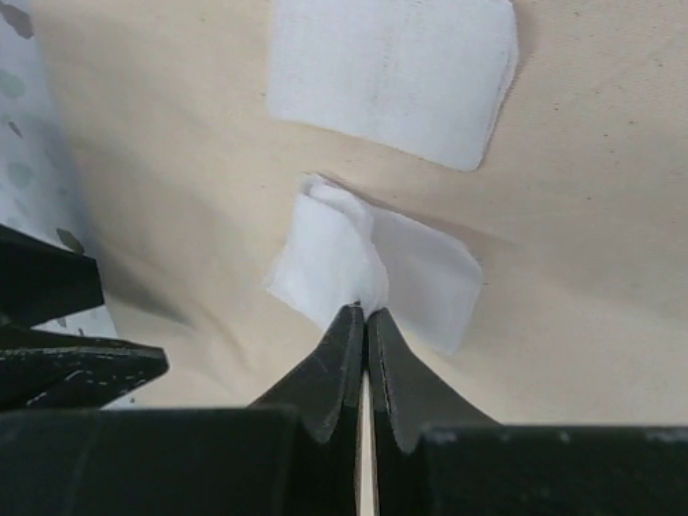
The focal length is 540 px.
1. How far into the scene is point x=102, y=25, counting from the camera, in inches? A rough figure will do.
8
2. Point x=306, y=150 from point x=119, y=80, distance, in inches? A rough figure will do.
3
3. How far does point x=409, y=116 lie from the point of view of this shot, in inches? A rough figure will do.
6
